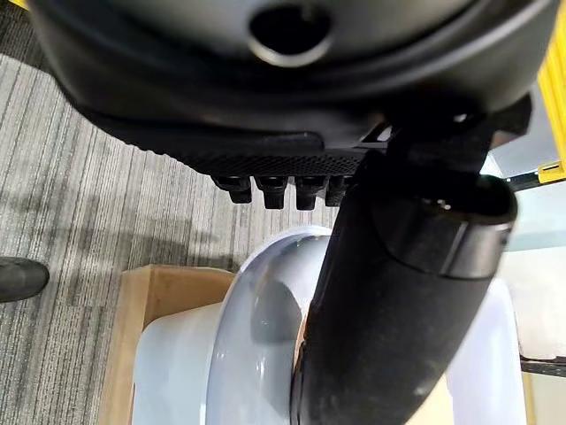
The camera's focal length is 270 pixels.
Work out whether point 245,235 or point 318,391 is the more distant one. Use a full sentence.
Answer: Comparing point 318,391 and point 245,235, the more distant object is point 245,235.
Point 424,375 or point 152,157, farther from camera? Use a full sentence.
Answer: Between point 424,375 and point 152,157, the more distant from the lens is point 152,157.
Report the depth value at point 159,209. Use a full sentence.
Answer: Looking through the camera, point 159,209 is about 53.4 centimetres away.
So which is further, point 37,312 or point 219,389? Use a full sentence.
Answer: Comparing how far point 37,312 and point 219,389 are from the camera, the farther is point 37,312.
Measure the straight-line distance from point 159,209 to point 424,375. Use a full sentence.
Answer: The real-world distance between point 159,209 and point 424,375 is approximately 56.3 centimetres.
What distance is there between point 245,235 and point 152,157? Use a full sentence.
Answer: The actual distance between point 245,235 and point 152,157 is close to 25.9 centimetres.
